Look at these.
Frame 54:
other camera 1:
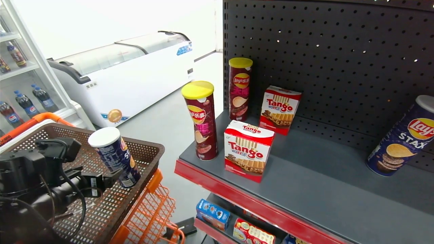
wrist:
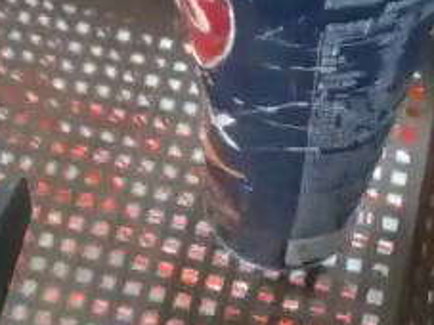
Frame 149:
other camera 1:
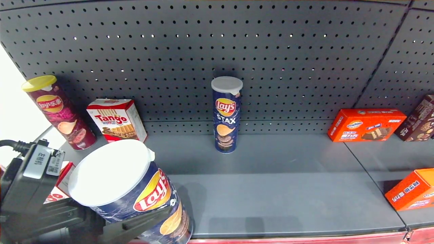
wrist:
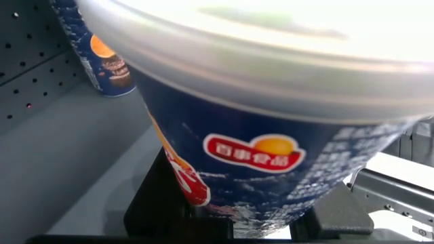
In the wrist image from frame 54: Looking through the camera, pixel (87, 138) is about 31cm away.
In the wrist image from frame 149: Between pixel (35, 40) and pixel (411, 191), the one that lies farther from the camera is pixel (411, 191).
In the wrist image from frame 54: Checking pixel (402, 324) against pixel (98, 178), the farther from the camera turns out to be pixel (98, 178).
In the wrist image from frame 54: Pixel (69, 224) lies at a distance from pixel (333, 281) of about 12cm.
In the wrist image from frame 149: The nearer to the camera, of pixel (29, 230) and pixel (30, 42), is pixel (29, 230).
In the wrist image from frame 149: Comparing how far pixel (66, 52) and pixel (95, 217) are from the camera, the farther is pixel (66, 52).
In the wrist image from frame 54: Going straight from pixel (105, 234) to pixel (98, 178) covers 3cm.
